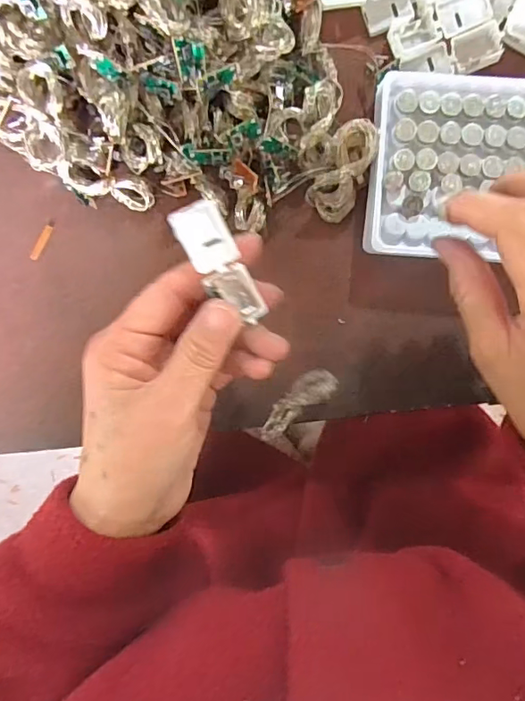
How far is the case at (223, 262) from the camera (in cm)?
22.8
